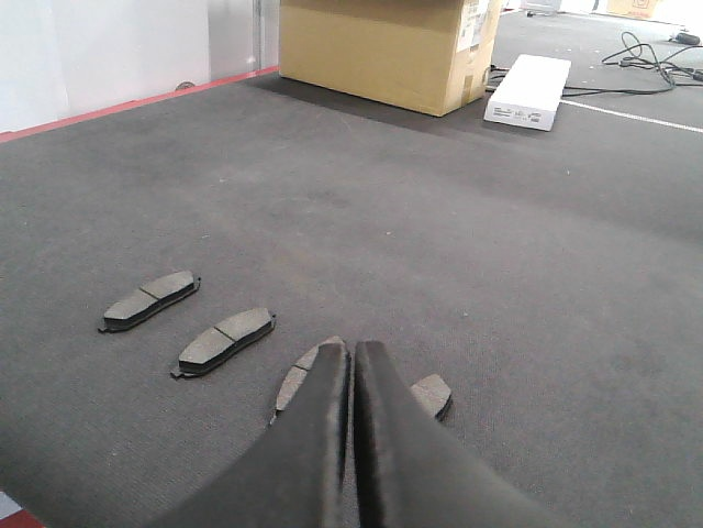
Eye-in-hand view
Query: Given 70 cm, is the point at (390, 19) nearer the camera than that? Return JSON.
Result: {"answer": false}
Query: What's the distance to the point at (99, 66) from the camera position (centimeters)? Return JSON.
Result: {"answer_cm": 106.3}
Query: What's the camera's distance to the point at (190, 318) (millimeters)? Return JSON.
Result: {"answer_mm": 549}
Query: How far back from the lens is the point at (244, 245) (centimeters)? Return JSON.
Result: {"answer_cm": 67.2}
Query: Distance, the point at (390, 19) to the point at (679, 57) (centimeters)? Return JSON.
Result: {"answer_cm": 154.5}
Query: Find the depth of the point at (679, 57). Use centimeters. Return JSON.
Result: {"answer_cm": 212.4}
